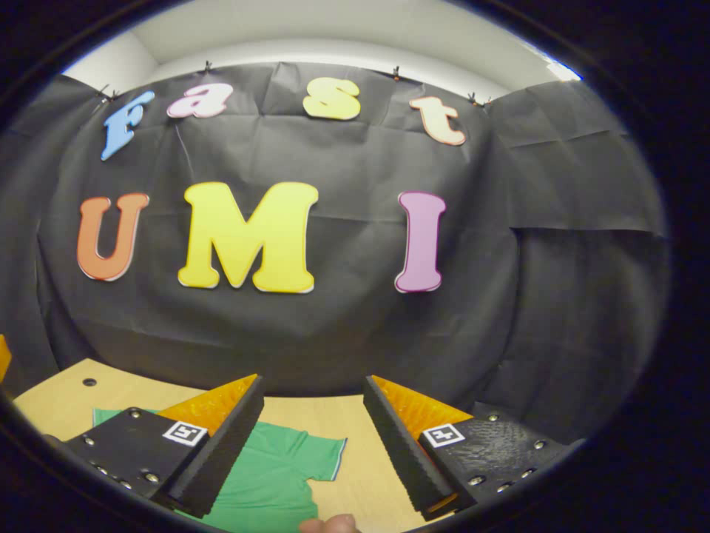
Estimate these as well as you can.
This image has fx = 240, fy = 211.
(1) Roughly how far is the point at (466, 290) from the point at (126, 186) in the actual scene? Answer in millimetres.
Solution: 1117 mm
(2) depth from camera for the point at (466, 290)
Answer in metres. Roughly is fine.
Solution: 0.70 m
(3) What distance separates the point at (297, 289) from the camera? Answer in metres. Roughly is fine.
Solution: 0.56 m
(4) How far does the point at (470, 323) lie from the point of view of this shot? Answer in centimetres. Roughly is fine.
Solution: 69 cm
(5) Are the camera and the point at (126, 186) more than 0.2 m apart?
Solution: yes
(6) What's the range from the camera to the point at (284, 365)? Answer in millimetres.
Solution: 547 mm
